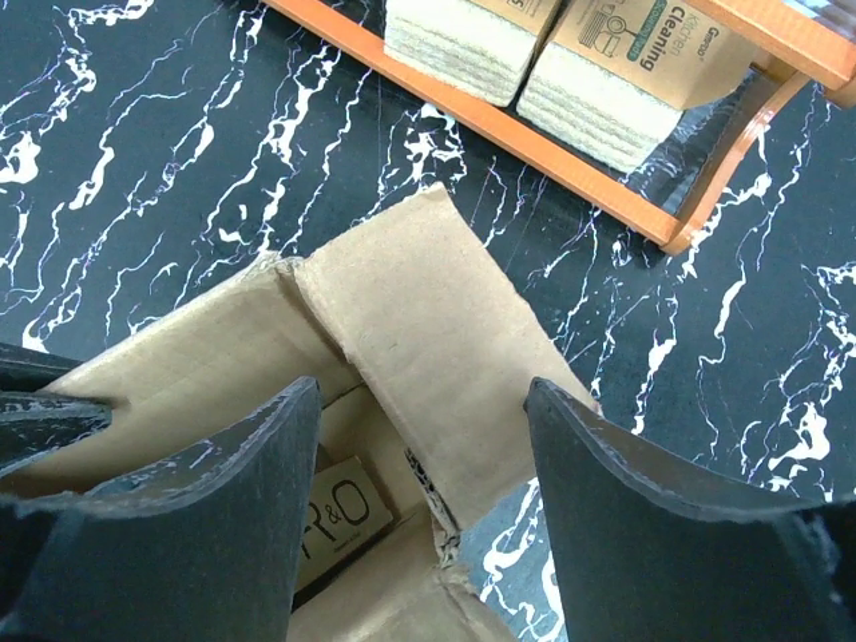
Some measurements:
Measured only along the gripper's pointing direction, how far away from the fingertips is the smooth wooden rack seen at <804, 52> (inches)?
approximately 6.9 inches
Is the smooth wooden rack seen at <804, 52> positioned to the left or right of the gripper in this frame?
right
